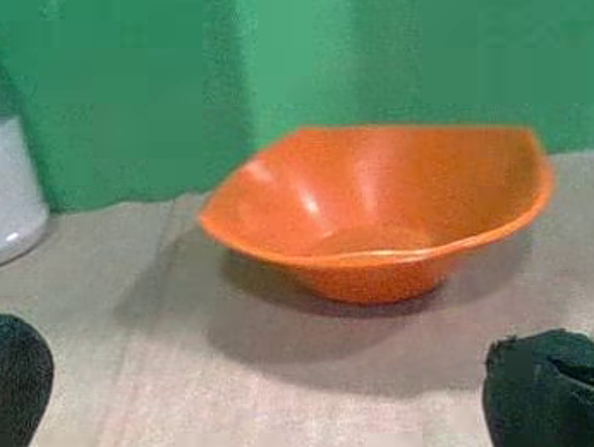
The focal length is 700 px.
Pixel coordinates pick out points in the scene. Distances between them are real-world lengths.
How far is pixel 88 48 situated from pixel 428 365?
323 mm

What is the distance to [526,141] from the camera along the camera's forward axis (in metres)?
0.395

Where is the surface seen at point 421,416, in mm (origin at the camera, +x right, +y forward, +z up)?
(52, 295, -81)

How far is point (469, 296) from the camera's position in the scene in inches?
14.66

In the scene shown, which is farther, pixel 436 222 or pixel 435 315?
pixel 436 222

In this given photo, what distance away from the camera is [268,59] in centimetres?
49.1

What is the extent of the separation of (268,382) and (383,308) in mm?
79

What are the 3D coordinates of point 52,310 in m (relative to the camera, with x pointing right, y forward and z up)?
(-0.148, 0.408, -0.052)

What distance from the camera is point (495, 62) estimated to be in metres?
0.489

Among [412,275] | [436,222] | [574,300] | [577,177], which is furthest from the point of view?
[577,177]

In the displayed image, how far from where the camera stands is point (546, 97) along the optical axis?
0.499m

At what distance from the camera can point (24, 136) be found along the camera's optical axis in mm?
517

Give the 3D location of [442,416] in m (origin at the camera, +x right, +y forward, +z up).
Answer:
(0.060, 0.294, -0.081)

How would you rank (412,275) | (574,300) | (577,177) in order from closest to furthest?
(412,275), (574,300), (577,177)

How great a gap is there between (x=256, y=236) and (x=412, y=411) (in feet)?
0.472

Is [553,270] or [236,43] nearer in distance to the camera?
[553,270]

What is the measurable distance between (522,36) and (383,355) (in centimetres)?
25.4

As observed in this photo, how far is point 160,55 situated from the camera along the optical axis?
491 millimetres

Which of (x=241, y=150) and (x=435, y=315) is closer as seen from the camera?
(x=435, y=315)

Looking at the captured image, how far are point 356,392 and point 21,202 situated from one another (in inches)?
11.26

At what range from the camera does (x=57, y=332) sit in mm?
385

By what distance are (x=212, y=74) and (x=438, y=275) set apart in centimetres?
24.0

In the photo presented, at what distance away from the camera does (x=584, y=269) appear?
387mm
